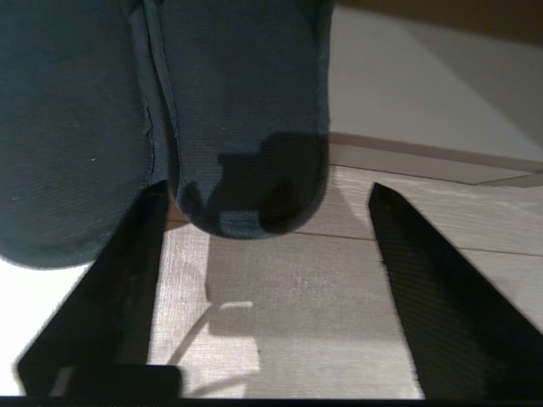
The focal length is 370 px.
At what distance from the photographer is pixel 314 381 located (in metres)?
0.246

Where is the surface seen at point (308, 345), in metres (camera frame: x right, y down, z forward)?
(0.024, 0.095, 0.247)

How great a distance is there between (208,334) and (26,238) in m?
0.136

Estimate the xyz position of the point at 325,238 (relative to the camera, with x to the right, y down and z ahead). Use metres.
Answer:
(0.036, 0.024, 0.254)

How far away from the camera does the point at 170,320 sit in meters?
0.227

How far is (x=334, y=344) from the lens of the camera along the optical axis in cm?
25.1

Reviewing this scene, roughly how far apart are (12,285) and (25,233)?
10.8cm

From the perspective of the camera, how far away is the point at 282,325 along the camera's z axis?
0.798 feet

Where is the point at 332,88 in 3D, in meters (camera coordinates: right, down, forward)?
(0.030, -0.057, 0.183)

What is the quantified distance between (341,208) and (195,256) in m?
0.106

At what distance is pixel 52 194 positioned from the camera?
133 mm

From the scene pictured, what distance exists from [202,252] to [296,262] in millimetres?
63

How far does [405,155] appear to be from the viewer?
0.742ft

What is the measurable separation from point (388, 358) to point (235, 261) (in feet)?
0.424

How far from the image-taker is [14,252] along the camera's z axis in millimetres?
127

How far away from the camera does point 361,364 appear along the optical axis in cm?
25.4

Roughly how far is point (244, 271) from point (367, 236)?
91 mm

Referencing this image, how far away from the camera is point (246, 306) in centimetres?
23.9
